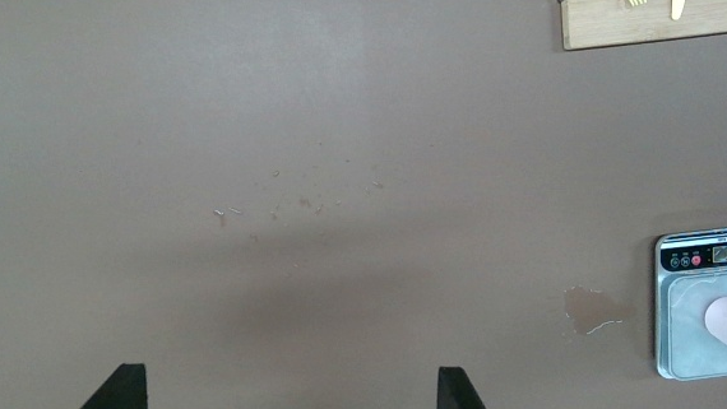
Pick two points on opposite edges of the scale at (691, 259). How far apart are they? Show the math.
Actual span ≈ 20.1 cm
Opposite edges: (692, 232), (692, 379)
Span in the image = 379 - 232 = 147 px
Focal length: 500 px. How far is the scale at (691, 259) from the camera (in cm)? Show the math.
Depth = focal length · actual span / span in the image = 500 · 20.1 / 147 = 68.4 cm
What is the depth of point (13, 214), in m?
0.617
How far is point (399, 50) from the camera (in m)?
0.609
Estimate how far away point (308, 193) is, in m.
0.630
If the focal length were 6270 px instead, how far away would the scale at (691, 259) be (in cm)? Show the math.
Depth = focal length · actual span / span in the image = 6270 · 20.1 / 147 = 857.3 cm
